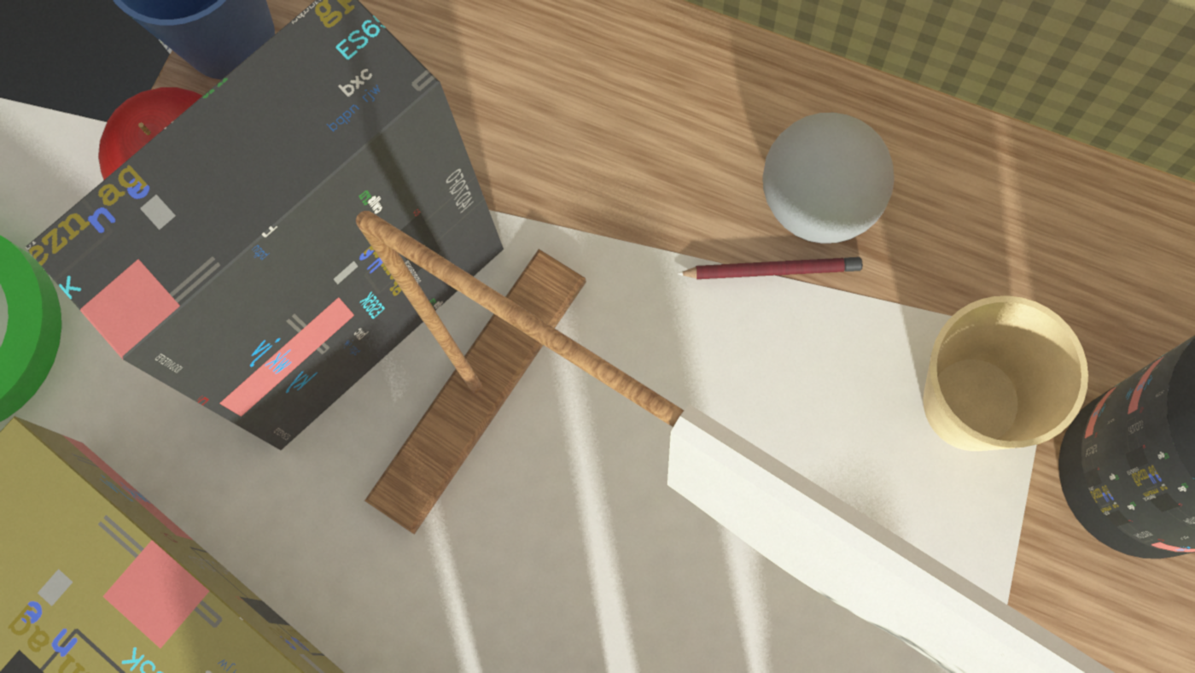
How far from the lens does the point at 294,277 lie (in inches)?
22.19

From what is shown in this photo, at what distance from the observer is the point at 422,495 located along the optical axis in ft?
2.276

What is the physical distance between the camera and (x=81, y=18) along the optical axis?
1.165m

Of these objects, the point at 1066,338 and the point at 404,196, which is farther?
the point at 1066,338

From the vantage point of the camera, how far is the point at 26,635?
24.37 inches

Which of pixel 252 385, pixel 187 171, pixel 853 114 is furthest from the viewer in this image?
pixel 853 114

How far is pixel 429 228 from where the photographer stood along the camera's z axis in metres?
0.633

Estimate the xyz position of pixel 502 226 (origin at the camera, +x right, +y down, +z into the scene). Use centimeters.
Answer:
(-5.2, -6.0, 73.9)

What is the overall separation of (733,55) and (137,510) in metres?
0.395

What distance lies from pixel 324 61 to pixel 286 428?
0.231 meters

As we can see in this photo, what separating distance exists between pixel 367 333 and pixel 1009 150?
0.356 metres

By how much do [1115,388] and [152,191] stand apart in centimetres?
44.2

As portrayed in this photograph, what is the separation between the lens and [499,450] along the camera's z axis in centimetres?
71.0

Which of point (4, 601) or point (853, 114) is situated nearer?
point (4, 601)

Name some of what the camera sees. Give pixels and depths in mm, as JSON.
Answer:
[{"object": "ball", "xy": [828, 178], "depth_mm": 669}, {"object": "box", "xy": [271, 227], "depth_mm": 515}]

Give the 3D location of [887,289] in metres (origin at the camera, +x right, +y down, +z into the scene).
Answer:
(0.153, -0.025, 0.721)

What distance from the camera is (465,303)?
730mm

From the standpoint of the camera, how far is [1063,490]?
2.258 ft
